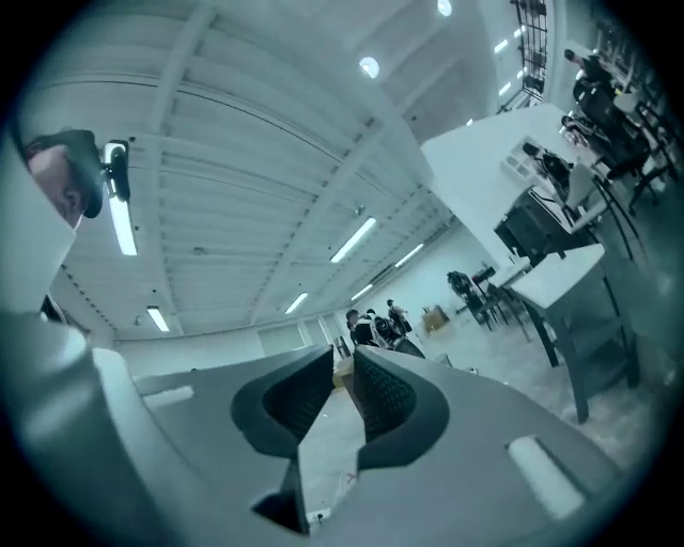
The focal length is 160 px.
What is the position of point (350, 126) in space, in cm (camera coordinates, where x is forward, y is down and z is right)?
(153.3, -166.6, 12.2)

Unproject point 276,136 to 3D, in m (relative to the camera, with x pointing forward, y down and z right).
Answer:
(1.335, -1.374, -0.655)

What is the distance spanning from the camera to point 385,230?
12.680ft

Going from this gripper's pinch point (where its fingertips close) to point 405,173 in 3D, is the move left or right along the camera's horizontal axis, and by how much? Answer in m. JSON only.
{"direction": "right", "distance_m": 1.220}

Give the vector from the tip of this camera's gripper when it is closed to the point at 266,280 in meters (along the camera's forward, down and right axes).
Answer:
(3.425, 0.214, -1.670)

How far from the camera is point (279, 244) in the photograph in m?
2.776

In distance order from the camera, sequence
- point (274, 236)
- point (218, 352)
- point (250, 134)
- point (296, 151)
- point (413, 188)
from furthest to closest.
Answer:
1. point (218, 352)
2. point (413, 188)
3. point (274, 236)
4. point (296, 151)
5. point (250, 134)

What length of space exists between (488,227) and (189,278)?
5157 millimetres

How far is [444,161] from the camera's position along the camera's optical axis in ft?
9.437

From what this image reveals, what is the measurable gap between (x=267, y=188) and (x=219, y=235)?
1014mm

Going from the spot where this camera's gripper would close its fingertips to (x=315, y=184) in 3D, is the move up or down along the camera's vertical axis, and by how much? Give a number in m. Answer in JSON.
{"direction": "up", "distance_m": 1.224}

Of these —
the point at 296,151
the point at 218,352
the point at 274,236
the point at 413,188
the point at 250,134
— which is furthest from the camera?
the point at 218,352

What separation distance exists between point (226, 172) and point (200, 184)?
0.325 m

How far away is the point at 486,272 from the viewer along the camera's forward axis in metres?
2.800

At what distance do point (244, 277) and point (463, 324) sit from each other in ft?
18.095

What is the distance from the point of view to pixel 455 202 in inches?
92.59

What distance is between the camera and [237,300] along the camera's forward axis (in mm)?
3634

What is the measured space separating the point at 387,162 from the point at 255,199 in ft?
6.665

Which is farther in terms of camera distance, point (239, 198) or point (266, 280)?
point (266, 280)

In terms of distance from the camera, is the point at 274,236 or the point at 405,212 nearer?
the point at 274,236

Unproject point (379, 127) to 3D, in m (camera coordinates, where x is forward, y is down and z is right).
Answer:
(1.504, -1.647, 0.469)

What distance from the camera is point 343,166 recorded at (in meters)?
1.906

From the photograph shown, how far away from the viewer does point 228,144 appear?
3.835 feet

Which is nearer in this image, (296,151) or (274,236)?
(296,151)

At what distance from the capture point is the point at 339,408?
110.55 inches

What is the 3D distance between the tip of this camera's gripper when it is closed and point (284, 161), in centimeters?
209.1

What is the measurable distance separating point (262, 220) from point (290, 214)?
1.392 feet
